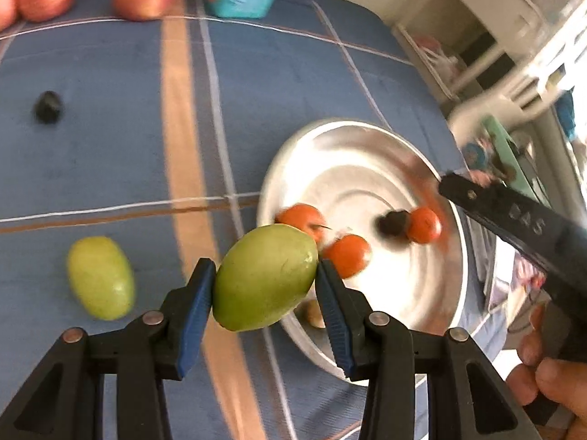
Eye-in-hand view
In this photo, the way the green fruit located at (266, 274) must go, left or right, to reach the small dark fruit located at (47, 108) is left.
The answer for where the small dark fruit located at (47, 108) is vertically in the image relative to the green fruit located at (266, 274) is up.
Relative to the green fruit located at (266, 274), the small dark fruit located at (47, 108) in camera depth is farther.
